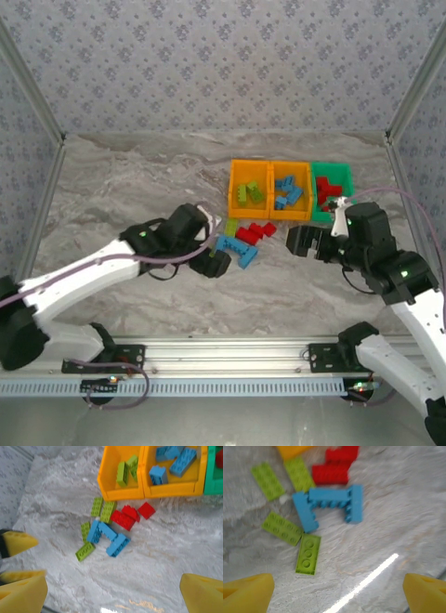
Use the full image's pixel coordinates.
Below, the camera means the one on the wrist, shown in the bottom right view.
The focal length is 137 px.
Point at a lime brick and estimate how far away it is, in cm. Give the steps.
Position in the image: (308, 554)
Opposite edges: (304, 573), (311, 535)
Size in the image = √((311 − 304)² + (573 − 535)²) = 39 px
Physical size ≈ 6.3 cm
Distance = focal length × physical size ÷ size in the image = 137 × 6.3 ÷ 39 = 22.1 cm
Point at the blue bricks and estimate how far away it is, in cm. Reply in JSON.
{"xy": [327, 503], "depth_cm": 23.1}
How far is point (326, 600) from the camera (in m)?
0.23
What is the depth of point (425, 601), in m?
0.07
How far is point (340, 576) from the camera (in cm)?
23.6
